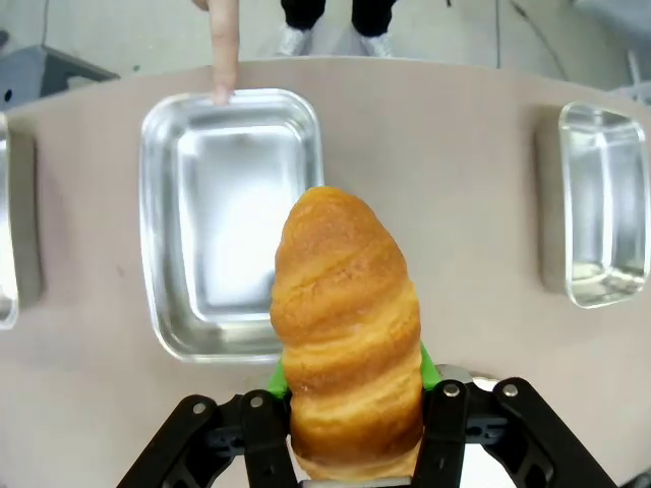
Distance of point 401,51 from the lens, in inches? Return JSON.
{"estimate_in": 45.8}
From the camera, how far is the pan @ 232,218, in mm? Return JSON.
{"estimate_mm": 292}
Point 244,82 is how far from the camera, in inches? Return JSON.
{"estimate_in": 11.2}
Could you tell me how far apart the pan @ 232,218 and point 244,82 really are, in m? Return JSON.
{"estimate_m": 0.115}
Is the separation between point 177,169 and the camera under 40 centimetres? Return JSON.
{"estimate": true}
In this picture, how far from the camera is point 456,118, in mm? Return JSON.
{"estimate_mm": 301}
